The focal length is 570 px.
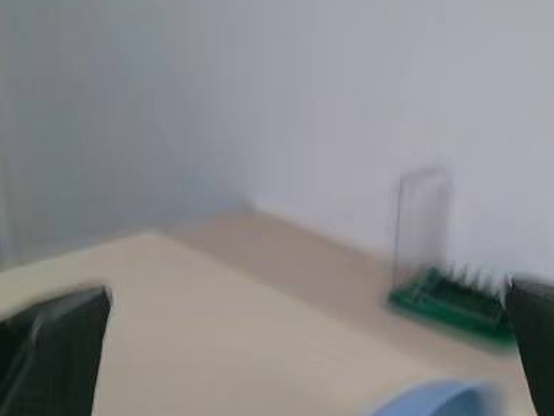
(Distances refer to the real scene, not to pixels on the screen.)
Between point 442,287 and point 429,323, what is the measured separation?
87 mm

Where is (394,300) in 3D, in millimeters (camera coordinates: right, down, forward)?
(141, 111, 679)

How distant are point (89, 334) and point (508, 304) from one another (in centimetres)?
7.2

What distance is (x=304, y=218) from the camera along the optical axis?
894 millimetres

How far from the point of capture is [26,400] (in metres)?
0.06

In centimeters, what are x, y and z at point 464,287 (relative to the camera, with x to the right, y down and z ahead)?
(23.1, 9.8, 70.4)

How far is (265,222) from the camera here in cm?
92.4

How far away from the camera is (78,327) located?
0.08m

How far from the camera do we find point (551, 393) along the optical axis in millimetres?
84

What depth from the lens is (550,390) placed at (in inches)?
3.35

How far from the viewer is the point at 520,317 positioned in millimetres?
96

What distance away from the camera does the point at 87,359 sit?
3.33 inches

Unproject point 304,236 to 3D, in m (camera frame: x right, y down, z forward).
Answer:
(0.041, 0.045, 0.871)

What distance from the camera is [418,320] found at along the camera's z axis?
0.64m
